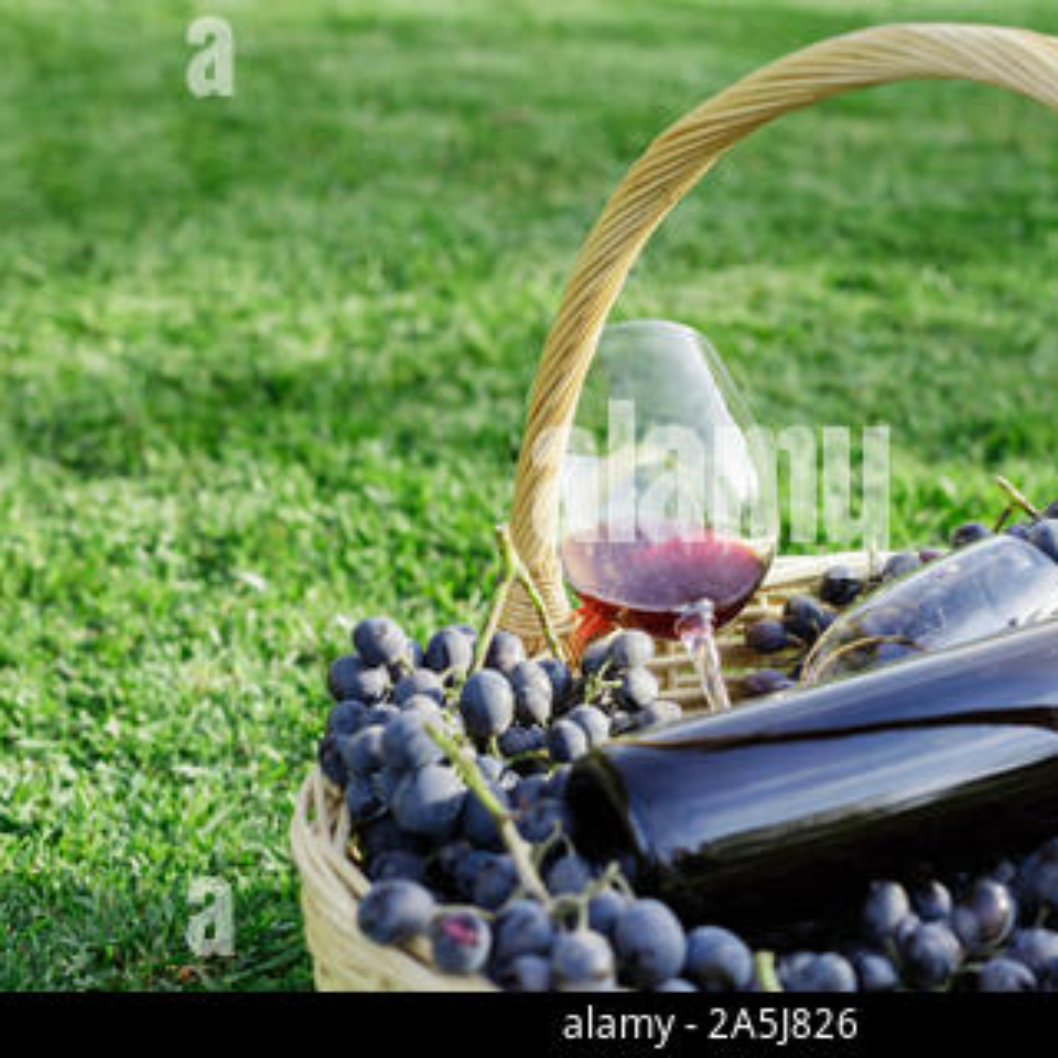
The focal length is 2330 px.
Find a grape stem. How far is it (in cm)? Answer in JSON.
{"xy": [490, 808], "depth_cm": 75.7}
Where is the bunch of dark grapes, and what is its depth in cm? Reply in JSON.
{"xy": [514, 791], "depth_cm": 80.3}
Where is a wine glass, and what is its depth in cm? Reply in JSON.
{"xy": [666, 494], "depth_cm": 94.1}
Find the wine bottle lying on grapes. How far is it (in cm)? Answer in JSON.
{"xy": [937, 755], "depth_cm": 77.2}
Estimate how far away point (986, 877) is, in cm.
77.9
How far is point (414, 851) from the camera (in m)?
0.795
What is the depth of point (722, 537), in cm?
94.9
